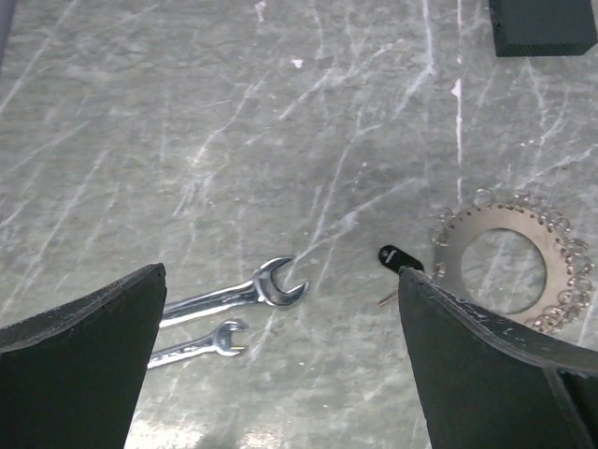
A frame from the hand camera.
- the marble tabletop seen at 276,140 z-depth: 16.8 inches
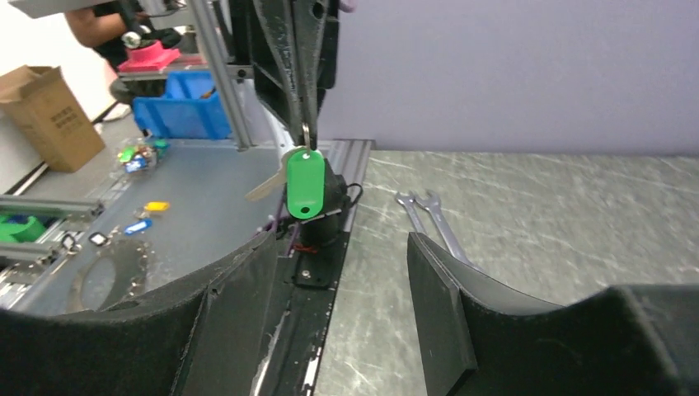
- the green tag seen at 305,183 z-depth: 8.3 inches
